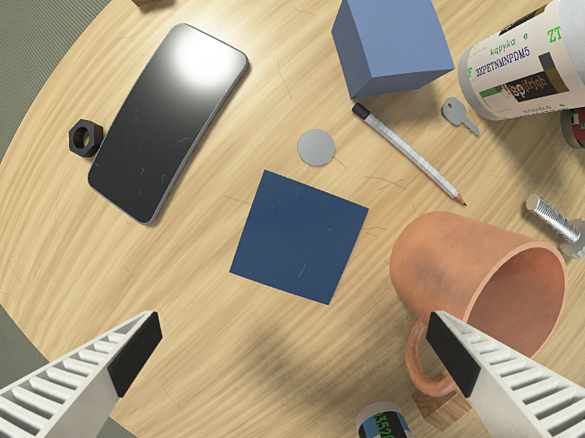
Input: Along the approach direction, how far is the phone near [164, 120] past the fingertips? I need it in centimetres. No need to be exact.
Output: Around 11 cm
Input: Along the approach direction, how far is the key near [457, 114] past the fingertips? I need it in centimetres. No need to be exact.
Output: Around 12 cm
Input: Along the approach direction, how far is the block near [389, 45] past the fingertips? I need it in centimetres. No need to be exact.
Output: Around 7 cm
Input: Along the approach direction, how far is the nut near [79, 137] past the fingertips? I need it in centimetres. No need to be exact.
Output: Around 11 cm
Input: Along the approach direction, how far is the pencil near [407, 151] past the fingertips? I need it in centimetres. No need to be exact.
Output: Around 11 cm
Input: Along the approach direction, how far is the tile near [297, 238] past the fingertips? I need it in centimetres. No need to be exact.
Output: Around 11 cm
